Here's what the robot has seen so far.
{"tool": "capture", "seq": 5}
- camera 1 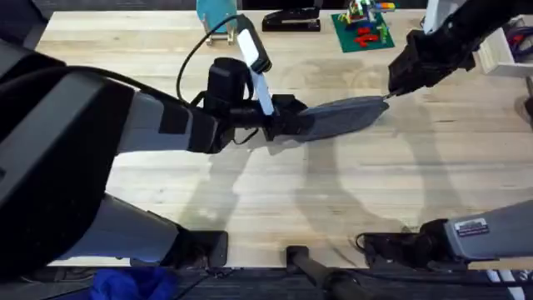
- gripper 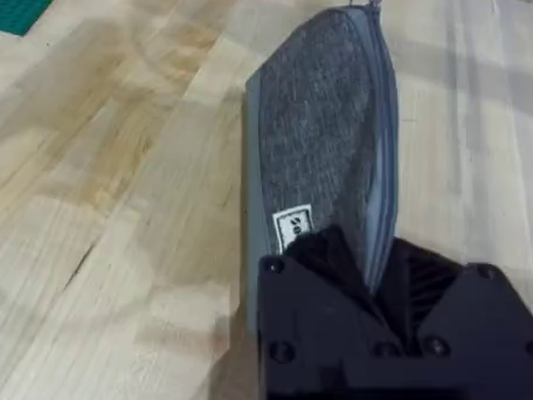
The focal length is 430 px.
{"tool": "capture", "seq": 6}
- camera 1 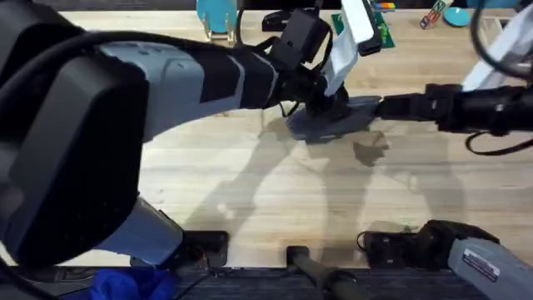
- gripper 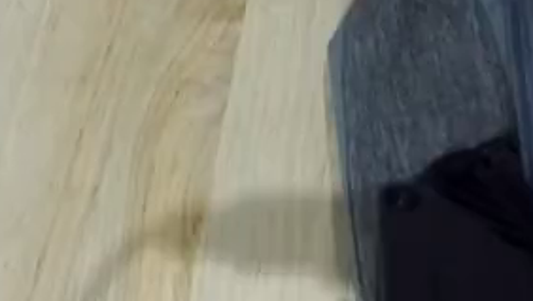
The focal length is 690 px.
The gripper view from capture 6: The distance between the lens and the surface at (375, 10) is 9 inches.
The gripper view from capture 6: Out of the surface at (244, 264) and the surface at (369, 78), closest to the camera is the surface at (369, 78).
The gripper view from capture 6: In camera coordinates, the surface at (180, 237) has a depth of 11 inches.
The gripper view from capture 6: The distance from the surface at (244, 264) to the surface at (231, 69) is 3 inches.
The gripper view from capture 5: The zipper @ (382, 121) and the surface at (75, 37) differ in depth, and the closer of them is the zipper @ (382, 121).
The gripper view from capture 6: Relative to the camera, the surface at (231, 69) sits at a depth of 12 inches.
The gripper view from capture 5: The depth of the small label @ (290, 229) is 8 inches.
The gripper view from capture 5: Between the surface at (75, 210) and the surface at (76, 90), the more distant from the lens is the surface at (76, 90).
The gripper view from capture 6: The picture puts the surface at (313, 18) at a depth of 12 inches.
